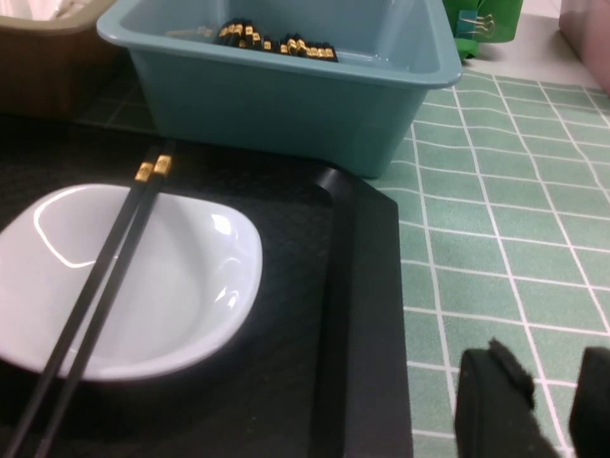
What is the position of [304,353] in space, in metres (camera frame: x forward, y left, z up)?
(0.279, 0.000, -0.061)

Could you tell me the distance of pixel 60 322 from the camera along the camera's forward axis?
0.272 m

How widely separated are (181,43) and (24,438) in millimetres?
233

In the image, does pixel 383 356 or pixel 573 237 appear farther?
pixel 573 237

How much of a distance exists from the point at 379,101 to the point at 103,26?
6.87 inches

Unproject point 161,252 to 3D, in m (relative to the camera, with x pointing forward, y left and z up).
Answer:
(0.319, 0.079, -0.013)

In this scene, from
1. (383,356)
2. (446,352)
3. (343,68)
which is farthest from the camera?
(343,68)

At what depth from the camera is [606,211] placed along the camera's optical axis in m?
0.419

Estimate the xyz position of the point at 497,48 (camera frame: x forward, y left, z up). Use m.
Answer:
(0.691, -0.231, 0.217)

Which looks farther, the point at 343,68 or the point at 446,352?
the point at 343,68

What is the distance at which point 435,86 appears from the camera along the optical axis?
35.0 centimetres

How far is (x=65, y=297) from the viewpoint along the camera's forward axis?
28.6 centimetres

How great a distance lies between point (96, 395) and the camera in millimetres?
250

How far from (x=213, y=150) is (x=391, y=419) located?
0.816ft

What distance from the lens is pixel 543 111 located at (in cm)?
55.4

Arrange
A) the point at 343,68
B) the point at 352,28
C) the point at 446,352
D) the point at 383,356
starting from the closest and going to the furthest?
the point at 383,356, the point at 446,352, the point at 343,68, the point at 352,28

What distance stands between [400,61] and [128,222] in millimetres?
317

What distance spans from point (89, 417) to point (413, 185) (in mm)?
270

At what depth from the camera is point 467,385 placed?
96 millimetres

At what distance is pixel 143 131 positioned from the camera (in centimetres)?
44.2

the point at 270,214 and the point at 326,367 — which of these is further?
the point at 270,214

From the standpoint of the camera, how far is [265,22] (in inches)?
23.95

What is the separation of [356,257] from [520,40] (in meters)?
0.556
